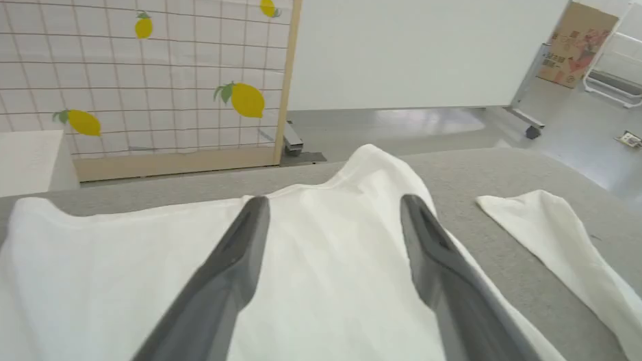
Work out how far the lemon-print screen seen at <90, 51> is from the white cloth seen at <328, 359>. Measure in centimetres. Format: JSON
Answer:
{"result_cm": 69.1}
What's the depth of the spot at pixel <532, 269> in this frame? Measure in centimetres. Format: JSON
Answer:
{"result_cm": 30.2}
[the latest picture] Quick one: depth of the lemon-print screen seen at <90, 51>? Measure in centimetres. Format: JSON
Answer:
{"result_cm": 61.1}
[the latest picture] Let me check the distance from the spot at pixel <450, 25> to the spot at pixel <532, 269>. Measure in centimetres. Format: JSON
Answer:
{"result_cm": 104.6}
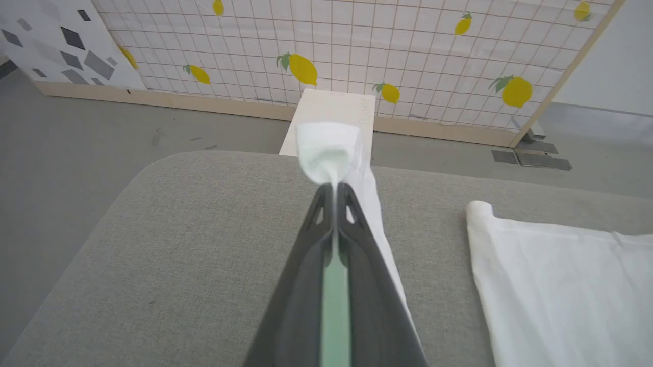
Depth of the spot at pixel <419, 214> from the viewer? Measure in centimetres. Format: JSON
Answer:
{"result_cm": 26.4}
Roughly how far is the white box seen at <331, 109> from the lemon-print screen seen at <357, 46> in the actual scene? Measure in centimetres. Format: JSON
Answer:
{"result_cm": 17.7}
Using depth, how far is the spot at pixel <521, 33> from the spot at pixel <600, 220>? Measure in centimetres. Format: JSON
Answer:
{"result_cm": 50.6}
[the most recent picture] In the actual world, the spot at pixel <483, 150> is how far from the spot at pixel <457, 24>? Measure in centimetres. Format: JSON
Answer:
{"result_cm": 42.6}
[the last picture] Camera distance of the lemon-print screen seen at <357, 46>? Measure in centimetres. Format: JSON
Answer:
{"result_cm": 65.2}
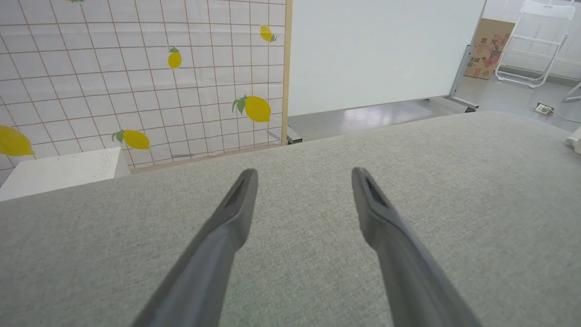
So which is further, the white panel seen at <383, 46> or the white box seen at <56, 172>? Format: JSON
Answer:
{"result": "white panel"}
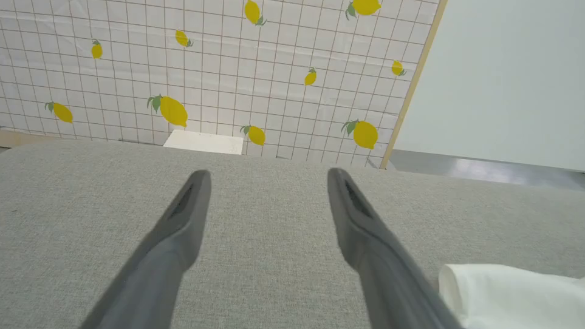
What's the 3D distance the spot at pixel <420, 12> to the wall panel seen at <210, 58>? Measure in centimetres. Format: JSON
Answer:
{"result_cm": 56.5}
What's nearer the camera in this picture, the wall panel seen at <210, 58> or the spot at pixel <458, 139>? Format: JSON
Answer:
{"result": "wall panel seen at <210, 58>"}
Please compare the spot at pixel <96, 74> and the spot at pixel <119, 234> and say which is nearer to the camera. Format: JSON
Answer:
{"result": "spot at pixel <119, 234>"}
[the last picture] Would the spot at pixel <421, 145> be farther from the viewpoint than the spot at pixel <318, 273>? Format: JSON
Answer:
{"result": true}
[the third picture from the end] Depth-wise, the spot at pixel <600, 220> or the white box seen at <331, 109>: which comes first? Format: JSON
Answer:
{"result": "spot at pixel <600, 220>"}
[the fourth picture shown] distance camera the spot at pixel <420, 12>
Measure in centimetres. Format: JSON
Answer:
{"result_cm": 79.8}
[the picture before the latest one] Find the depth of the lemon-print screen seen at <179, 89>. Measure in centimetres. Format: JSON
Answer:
{"result_cm": 62.0}
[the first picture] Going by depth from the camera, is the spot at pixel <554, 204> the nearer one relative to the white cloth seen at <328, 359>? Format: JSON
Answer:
{"result": false}
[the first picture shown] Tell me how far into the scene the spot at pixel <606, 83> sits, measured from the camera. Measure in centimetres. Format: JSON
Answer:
{"result_cm": 271.8}
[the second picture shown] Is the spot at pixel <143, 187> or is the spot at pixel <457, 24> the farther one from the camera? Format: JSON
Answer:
{"result": "spot at pixel <457, 24>"}
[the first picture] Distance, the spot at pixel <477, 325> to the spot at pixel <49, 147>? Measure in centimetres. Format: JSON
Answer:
{"result_cm": 79.1}
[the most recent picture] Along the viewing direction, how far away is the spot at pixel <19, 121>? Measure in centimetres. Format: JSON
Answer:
{"result_cm": 83.6}
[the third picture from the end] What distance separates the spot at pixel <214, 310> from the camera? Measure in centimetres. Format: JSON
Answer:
{"result_cm": 20.9}
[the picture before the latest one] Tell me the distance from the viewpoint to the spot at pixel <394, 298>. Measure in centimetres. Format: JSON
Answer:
{"result_cm": 7.3}
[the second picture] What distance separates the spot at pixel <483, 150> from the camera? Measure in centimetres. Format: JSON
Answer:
{"result_cm": 82.0}
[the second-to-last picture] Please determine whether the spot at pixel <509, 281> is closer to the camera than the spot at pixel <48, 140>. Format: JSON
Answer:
{"result": true}
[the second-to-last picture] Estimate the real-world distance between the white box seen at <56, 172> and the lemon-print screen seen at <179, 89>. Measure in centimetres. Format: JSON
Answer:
{"result_cm": 33.6}
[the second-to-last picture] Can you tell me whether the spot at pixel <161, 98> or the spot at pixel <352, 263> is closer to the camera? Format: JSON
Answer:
{"result": "spot at pixel <352, 263>"}
